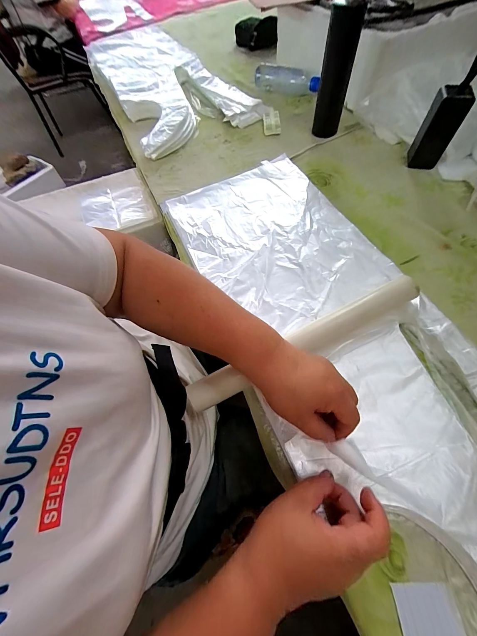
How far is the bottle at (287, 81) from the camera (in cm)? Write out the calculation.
Edges: (254, 75), (318, 86)
True size ~ 19.6 cm
Size in the image = sqrt((318 - 254)**2 + (86 - 75)**2) = 65 px
Focal length ~ 250 px
Distance = focal length * true size / size in the image = 250 * 19.6 / 65 = 75.4 cm
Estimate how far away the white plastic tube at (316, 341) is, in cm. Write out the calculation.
Edges: (190, 404), (417, 286)
True size ~ 36.3 cm
Size in the image = sqrt((417 - 190)**2 + (404 - 286)**2) = 256 px
Distance = focal length * true size / size in the image = 250 * 36.3 / 256 = 35.4 cm
